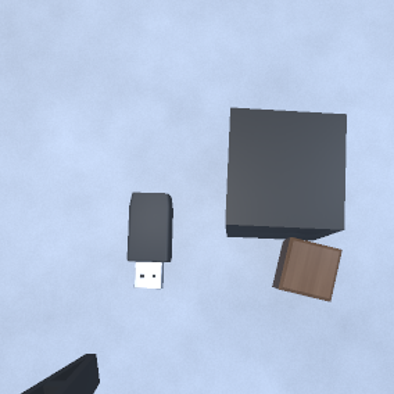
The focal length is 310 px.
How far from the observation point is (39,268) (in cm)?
15.4

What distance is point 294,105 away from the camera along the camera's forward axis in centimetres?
15.9

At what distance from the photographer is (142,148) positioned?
16.2 centimetres

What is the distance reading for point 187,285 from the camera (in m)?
0.14

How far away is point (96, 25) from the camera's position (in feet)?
0.59

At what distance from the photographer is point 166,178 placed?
0.518ft

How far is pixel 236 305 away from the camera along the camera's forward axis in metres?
0.14

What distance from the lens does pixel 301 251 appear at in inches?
4.76
